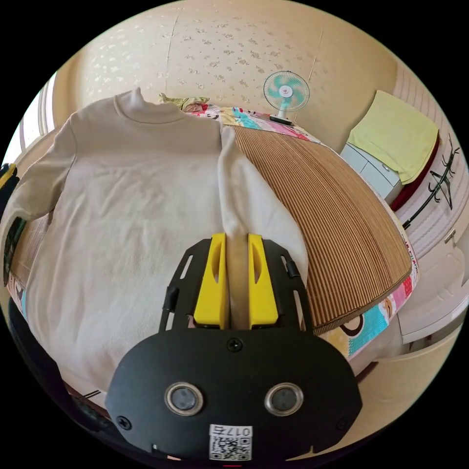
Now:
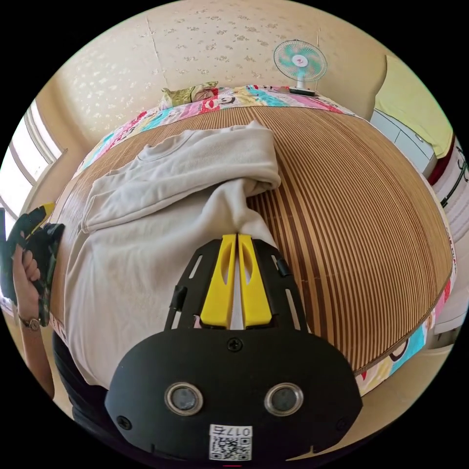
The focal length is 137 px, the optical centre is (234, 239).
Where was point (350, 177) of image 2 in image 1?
[292, 180]
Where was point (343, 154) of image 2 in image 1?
[293, 166]
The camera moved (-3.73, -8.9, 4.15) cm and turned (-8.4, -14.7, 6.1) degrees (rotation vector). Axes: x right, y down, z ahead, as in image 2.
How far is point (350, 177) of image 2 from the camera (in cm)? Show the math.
In image 1: (292, 180)
Lens distortion: too large to triangulate
Estimated depth ≈ 22.1 cm
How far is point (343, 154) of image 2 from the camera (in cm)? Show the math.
In image 1: (293, 166)
Lens distortion: too large to triangulate
Estimated depth ≈ 25.6 cm
